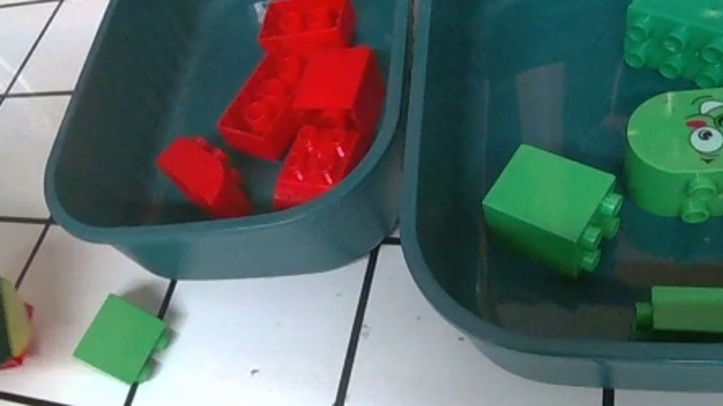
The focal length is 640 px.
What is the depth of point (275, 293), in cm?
29.8
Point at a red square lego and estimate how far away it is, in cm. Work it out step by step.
Position in the image: (309, 23)
Edges: (260, 30), (355, 17)
Apparent span = sqrt((355 - 260)**2 + (30 - 17)**2) = 96 px
Actual span ~ 5.4 cm
Distance = focal length * actual span / apparent span = 640 * 5.4 / 96 = 36.0 cm
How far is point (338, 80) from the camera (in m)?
0.308
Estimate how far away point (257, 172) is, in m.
0.336
